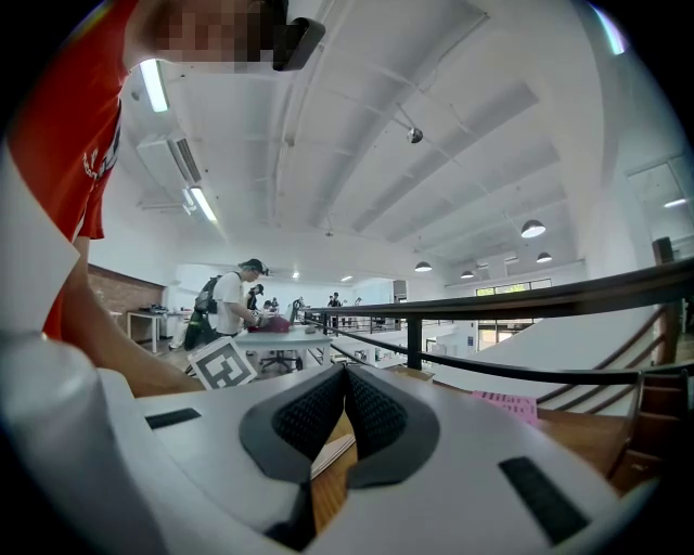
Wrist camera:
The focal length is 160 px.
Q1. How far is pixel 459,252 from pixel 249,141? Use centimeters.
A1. 749.1 centimeters

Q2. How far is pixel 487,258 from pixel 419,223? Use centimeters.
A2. 336.9 centimeters

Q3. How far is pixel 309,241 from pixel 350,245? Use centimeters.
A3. 136.5 centimeters

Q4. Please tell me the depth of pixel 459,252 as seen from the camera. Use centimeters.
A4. 601.8 centimeters

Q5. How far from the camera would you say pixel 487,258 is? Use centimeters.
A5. 524.9 centimeters

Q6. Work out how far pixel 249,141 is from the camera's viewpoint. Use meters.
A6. 1.893 meters

